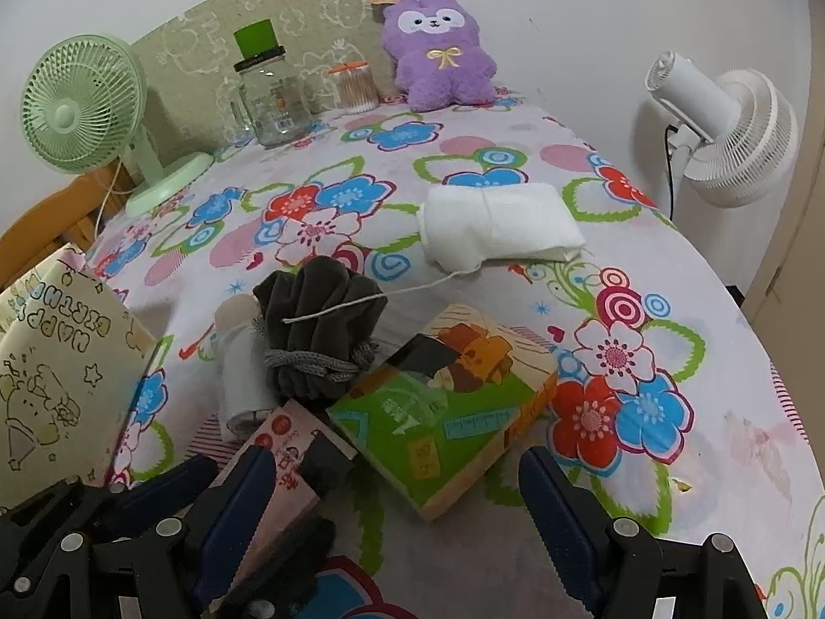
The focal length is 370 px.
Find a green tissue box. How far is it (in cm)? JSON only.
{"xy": [448, 404], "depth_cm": 12.2}
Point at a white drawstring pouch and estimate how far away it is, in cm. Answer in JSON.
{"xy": [495, 222], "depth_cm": 17.9}
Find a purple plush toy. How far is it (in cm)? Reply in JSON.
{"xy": [442, 54], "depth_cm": 35.8}
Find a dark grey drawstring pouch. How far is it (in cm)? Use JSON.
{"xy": [314, 325], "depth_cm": 14.4}
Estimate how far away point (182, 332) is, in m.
0.223
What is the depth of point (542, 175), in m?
0.254
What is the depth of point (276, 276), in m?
0.150
